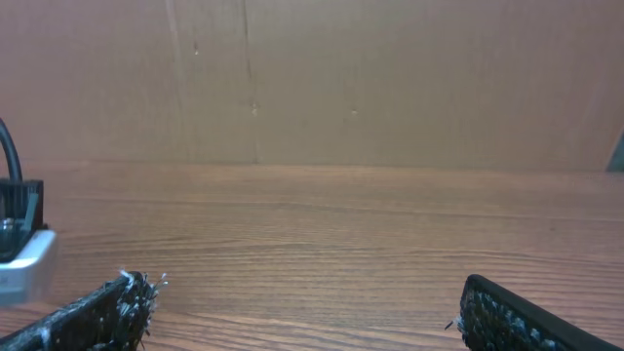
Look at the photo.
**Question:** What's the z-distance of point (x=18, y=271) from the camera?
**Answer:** 157 mm

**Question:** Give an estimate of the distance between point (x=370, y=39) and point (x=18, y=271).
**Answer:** 533 mm

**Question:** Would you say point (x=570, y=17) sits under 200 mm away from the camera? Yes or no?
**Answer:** no

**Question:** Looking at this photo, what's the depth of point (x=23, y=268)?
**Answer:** 157 mm

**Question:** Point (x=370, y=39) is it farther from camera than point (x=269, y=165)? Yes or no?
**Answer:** no

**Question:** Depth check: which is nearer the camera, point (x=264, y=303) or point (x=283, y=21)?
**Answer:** point (x=264, y=303)

